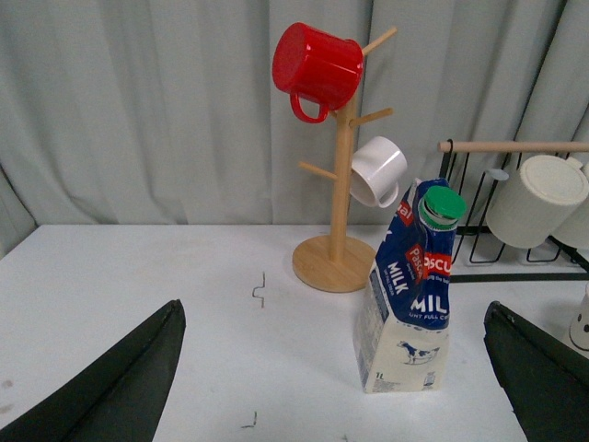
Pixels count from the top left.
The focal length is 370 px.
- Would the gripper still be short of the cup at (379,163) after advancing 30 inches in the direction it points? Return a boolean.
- false
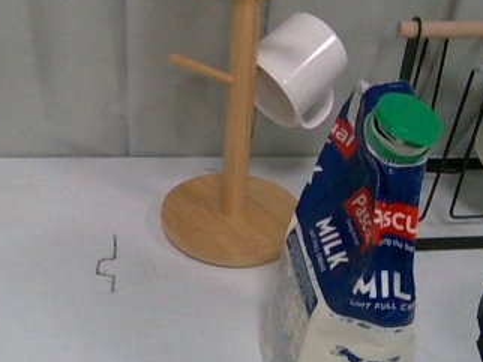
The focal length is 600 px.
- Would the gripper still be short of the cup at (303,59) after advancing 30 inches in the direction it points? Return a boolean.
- false
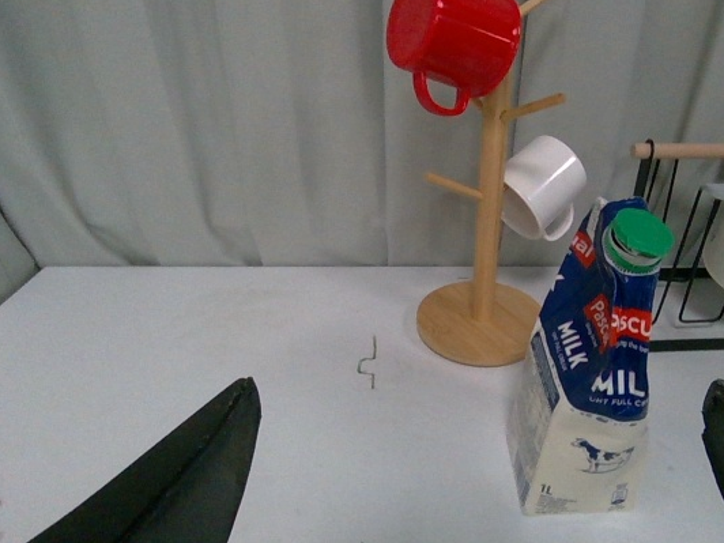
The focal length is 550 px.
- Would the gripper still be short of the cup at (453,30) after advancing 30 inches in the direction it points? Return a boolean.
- false
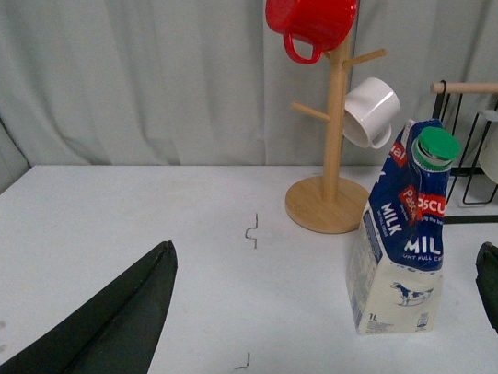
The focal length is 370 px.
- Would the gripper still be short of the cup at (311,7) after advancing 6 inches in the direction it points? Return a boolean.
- true
